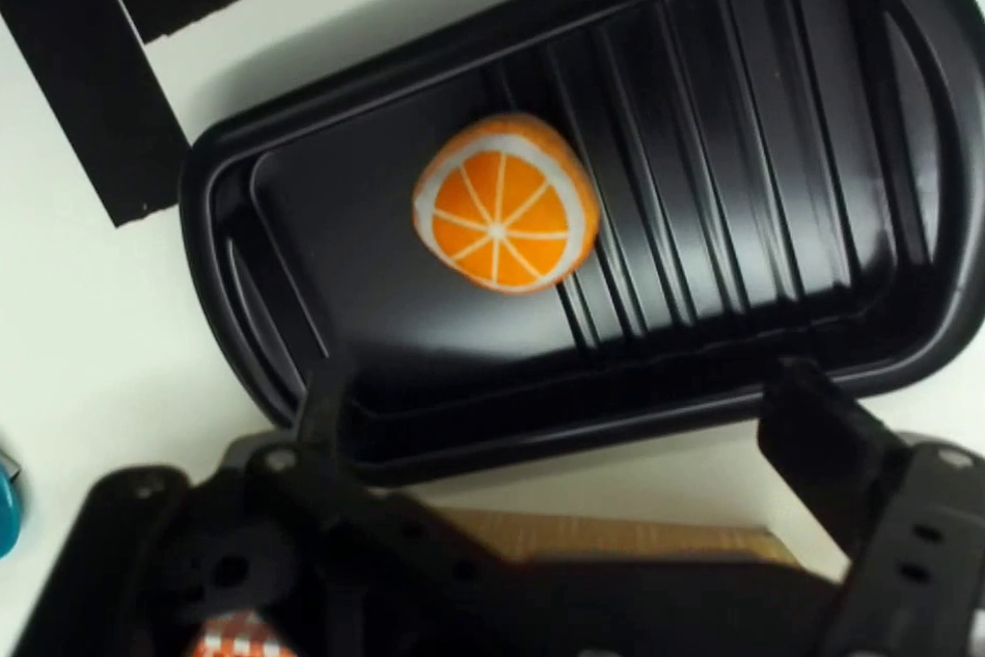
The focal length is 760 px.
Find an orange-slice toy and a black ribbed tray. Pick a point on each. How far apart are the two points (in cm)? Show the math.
Orange-slice toy: at (505, 196), depth ≈ 22.8 cm
Black ribbed tray: at (759, 69), depth ≈ 23.2 cm
Gap in the image plane ≈ 8.7 cm
Depth gap = 23.2 − 22.8 = 0.4 cm
Total distance = √(gap in the image plane² + depth gap²) = √(8.7² + 0.4²) = 8.7 cm
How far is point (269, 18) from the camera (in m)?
0.267
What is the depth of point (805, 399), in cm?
13.9
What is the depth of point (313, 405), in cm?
13.3
